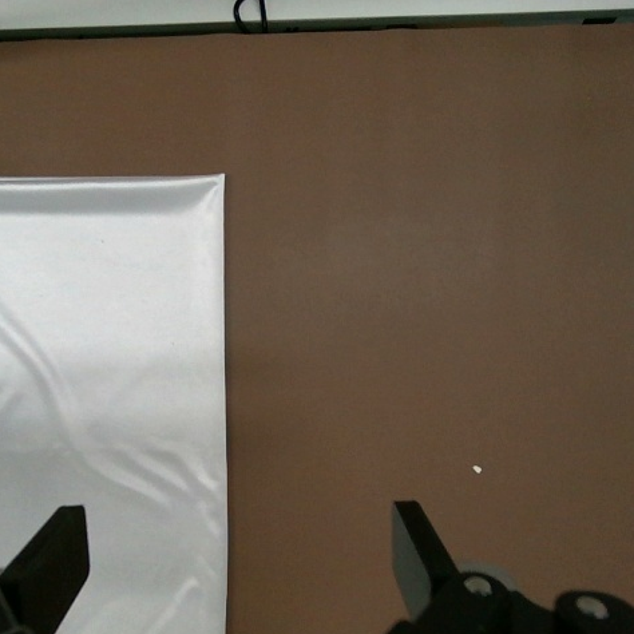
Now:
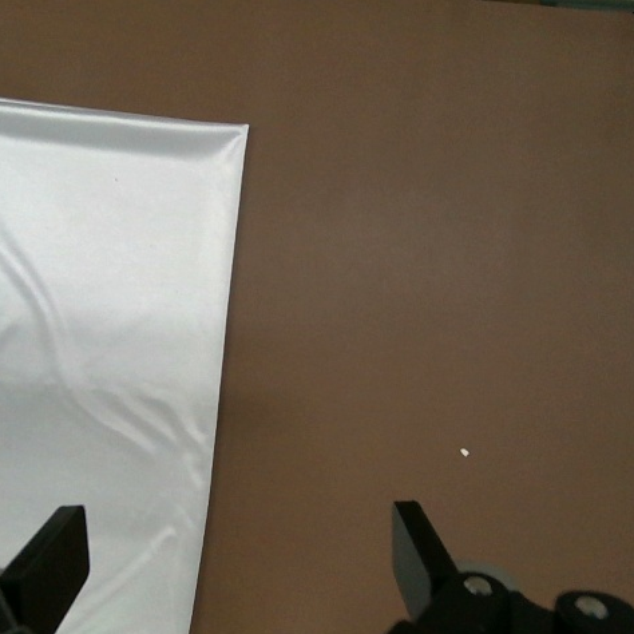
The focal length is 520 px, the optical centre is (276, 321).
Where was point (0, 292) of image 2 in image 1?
[1, 363]
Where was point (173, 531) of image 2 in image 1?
[195, 582]
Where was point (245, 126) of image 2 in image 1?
[221, 175]
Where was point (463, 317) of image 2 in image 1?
[457, 335]
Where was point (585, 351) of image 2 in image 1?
[583, 354]
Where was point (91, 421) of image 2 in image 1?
[103, 481]
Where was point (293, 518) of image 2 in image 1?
[314, 555]
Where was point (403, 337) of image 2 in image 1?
[400, 362]
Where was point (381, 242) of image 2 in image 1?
[367, 271]
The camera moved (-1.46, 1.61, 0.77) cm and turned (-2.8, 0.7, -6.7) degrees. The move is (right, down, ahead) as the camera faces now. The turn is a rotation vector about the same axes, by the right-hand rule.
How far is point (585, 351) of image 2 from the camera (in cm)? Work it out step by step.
Same point in image 1: (583, 354)
Lens distortion: small
Corrected for the turn = (583, 354) rotated by (2.8, -0.7, 6.7) degrees = (569, 363)
Disparity in x = 569 - 585 = -16 px
Pixels from centre = 569 - 276 = 293 px
Depth = (focal length * move right - pixels from centre * move ahead) / disparity = (520 * (-1.46) - 293 * 0.77) / (-16) = (-759.2 - 225.61) / (-16) = -984.81 / (-16) = 61.6 cm
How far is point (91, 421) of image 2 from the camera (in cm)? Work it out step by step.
Same point in image 1: (103, 481)
Lens distortion: small
Corrected for the turn = (103, 481) rotated by (2.8, -0.7, 6.7) degrees = (82, 433)
Disparity in y = 433 - 421 = 12 px
Pixels from centre = 433 - 321 = 112 px
Depth = (focal length * move down - pixels from centre * move ahead) / disparity = (520 * 1.61 - 112 * 0.77) / 12 = (837.2 - 86.24) / 12 = 750.96 / 12 = 62.6 cm
